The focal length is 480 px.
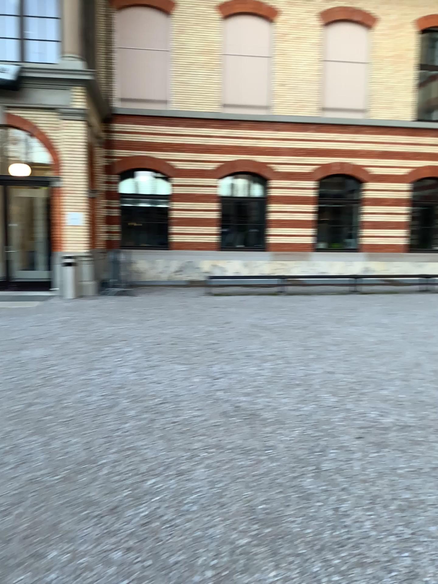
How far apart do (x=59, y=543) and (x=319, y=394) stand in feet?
9.35

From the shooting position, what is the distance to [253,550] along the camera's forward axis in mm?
2400

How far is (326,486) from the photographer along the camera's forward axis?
3006 mm

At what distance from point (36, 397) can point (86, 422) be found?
0.81m

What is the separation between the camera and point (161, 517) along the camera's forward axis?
2646 millimetres

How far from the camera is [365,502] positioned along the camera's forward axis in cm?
283

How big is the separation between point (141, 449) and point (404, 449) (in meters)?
1.91

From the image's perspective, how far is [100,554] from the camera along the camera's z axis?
236cm

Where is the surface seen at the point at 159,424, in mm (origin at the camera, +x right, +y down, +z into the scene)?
(-478, 1135, 3941)

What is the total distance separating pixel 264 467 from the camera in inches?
127

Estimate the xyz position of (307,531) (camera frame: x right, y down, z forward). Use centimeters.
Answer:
(48, 130, 255)

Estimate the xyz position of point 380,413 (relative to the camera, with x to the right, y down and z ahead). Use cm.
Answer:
(142, 111, 420)

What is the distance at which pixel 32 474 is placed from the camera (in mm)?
3127

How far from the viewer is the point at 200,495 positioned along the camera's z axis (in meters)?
2.88

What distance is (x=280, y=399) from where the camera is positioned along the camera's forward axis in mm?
4543
